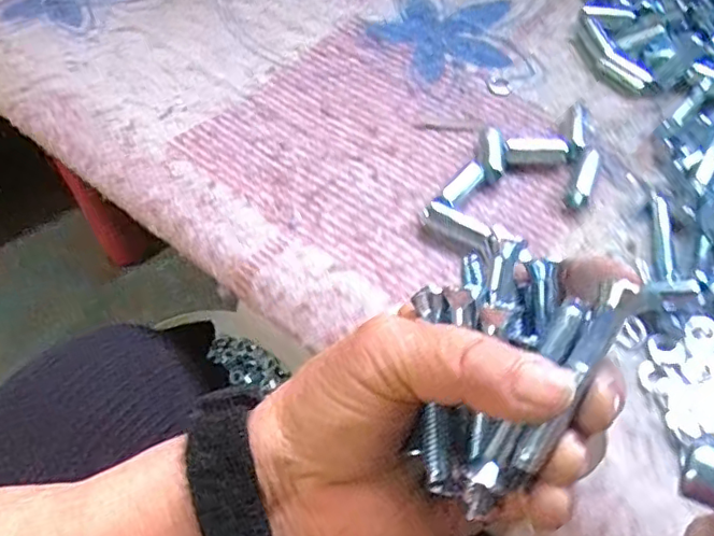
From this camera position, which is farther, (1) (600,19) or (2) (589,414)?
(1) (600,19)

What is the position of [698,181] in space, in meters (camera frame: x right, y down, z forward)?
(0.178, -0.045, 0.321)

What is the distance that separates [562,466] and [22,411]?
25.0cm

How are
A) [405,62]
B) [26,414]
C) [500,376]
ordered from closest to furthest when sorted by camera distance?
[500,376]
[26,414]
[405,62]

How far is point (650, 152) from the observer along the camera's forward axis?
1.142 feet

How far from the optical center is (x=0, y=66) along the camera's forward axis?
38.2cm

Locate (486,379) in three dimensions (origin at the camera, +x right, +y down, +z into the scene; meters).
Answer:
(0.034, 0.029, 0.163)

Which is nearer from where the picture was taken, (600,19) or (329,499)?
(329,499)

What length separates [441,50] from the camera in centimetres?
39.9

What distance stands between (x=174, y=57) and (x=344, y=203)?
0.553ft

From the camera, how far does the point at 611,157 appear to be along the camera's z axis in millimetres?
351

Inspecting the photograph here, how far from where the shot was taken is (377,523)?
0.186m

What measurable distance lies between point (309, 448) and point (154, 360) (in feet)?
0.497

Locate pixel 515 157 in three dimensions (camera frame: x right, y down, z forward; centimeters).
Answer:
(8.8, -6.1, 34.1)

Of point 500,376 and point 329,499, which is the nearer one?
point 500,376

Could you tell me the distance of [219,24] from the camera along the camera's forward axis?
41.8cm

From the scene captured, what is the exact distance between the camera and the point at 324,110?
37.2 cm

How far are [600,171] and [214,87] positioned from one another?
237 millimetres

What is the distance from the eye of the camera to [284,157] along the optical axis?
0.349 m

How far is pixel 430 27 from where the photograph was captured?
1.337 ft

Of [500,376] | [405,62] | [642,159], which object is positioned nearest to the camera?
[500,376]

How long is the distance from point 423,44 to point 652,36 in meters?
0.140

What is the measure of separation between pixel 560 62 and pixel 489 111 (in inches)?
2.49
